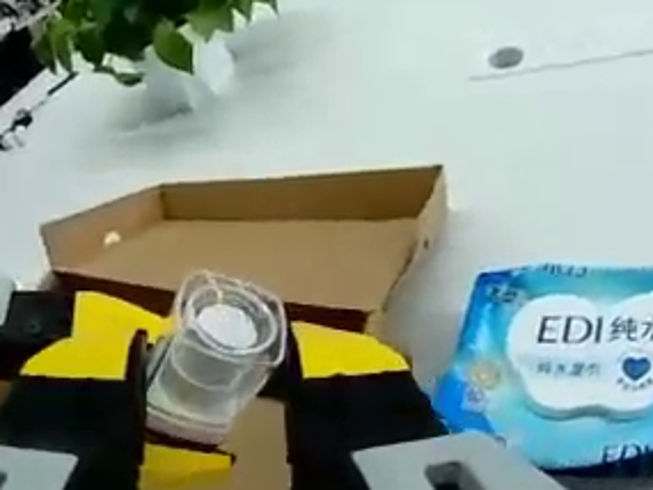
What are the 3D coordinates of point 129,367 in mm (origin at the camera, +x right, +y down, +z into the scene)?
(-39, 27, 93)

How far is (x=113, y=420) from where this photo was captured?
7.3 cm

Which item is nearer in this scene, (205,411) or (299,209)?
(205,411)

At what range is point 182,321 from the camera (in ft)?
0.396

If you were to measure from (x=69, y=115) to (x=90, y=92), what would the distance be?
0.091 meters

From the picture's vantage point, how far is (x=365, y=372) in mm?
94

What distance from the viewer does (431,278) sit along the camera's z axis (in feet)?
1.145

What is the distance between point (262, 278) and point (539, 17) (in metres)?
0.452

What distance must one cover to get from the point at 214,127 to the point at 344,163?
0.249 meters

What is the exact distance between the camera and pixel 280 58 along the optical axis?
70.4 cm

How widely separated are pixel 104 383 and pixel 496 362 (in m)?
0.212

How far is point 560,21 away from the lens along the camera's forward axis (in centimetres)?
47.5

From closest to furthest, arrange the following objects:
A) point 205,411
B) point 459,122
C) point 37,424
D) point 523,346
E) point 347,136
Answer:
1. point 37,424
2. point 205,411
3. point 523,346
4. point 459,122
5. point 347,136

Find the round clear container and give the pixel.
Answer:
(216, 351)

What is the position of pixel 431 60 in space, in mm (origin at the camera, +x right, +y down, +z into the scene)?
(131, -207, 531)

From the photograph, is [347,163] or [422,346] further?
[347,163]

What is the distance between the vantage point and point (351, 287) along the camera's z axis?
0.274 meters

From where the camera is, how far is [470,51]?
514mm
